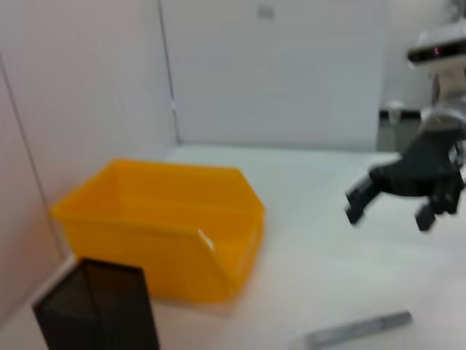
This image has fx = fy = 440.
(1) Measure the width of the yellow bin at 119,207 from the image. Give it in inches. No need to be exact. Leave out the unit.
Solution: 7
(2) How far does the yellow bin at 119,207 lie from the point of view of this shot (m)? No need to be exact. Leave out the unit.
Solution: 0.63
